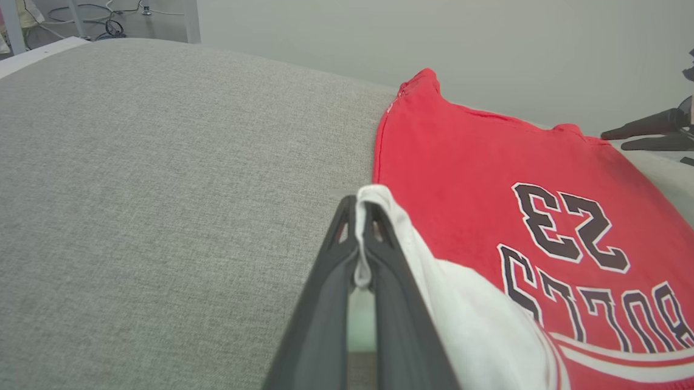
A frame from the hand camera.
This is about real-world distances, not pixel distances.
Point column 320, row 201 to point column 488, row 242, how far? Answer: 12.1cm
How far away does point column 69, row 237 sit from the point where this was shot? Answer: 16.0cm
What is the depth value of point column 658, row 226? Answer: 27.4cm
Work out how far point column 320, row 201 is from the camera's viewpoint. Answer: 20.9cm
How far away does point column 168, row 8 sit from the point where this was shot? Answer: 134.8cm
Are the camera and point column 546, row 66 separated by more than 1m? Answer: no
